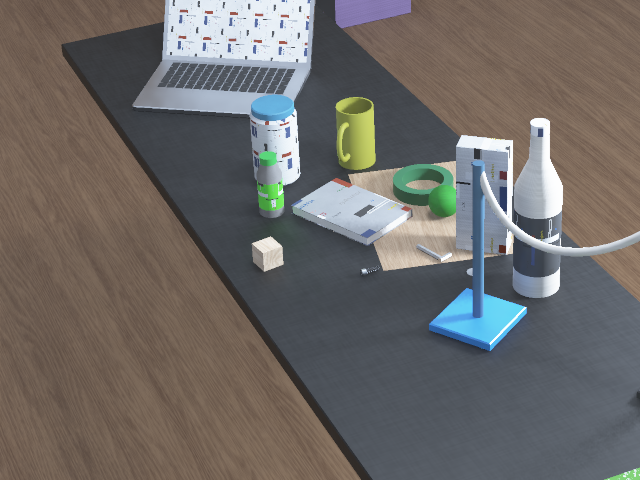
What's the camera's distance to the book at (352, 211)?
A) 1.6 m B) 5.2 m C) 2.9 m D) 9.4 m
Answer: C
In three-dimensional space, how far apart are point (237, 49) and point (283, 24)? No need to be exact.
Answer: 0.1 m
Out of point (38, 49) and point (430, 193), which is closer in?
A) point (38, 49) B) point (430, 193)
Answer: B
